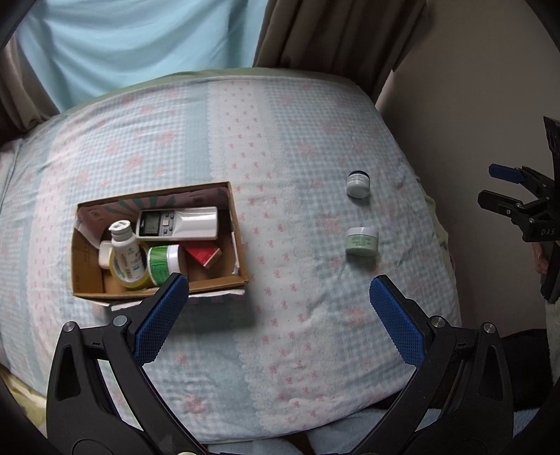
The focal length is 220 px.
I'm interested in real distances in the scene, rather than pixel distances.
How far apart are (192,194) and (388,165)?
50.9 cm

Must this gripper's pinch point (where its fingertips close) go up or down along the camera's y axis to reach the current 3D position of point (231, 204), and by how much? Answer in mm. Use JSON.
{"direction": "up", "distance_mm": 55}

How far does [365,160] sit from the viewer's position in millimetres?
547

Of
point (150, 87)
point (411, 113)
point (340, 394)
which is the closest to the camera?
point (340, 394)

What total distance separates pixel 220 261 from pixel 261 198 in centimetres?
15.4

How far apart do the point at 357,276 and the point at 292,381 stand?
0.798ft

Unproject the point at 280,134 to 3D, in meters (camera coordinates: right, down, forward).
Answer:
(0.002, -0.213, 0.528)

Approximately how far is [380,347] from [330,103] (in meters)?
0.70

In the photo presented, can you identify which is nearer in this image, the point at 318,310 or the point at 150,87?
the point at 318,310

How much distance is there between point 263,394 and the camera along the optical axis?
28.5 cm

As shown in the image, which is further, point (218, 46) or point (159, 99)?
point (218, 46)

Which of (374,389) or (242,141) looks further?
(242,141)

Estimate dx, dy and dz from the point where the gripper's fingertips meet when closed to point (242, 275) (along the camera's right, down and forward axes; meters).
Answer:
(-0.056, 0.052, 0.179)

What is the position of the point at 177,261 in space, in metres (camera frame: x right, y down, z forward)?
(-0.168, 0.071, 0.320)

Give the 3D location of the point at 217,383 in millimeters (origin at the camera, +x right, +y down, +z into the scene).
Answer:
(-110, 290, 284)

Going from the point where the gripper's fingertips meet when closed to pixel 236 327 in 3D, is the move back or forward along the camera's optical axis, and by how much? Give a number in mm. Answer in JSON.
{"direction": "forward", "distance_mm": 206}

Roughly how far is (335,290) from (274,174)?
0.28 meters

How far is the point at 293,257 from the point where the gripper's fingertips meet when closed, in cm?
28.0

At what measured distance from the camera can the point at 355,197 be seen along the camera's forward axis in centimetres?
48.9

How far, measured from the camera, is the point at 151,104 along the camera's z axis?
0.53 metres

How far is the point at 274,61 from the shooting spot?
70.7 centimetres

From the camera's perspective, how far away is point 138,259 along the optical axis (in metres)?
0.32

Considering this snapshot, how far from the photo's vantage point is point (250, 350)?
0.32m

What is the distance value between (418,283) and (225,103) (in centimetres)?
69.2

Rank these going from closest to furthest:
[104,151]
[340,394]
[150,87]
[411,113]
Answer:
[340,394] < [104,151] < [150,87] < [411,113]

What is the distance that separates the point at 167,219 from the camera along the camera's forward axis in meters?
0.35

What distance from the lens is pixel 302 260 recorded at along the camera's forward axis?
0.41 m
